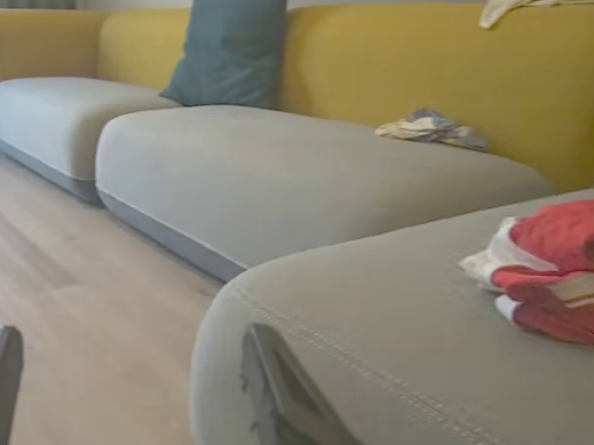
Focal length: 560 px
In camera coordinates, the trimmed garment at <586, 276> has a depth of 51.5 cm.
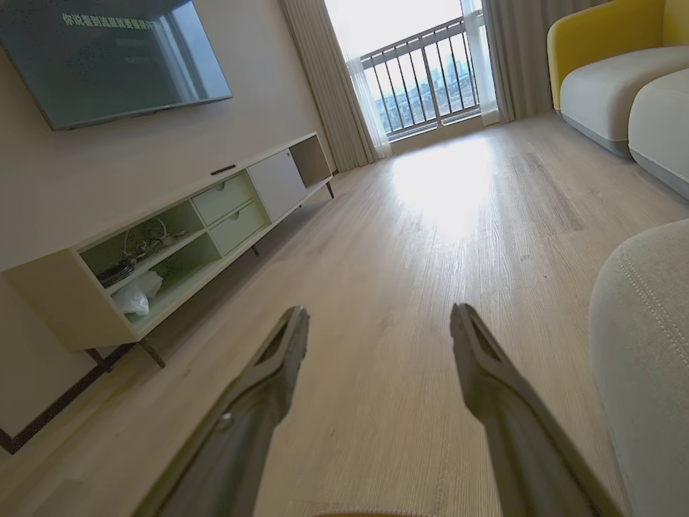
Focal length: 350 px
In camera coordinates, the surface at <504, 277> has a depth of 103.0 cm.
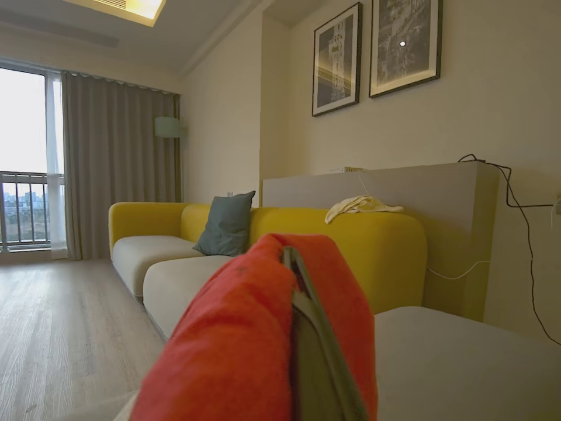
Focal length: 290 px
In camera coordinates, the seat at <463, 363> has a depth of 61.5 cm.
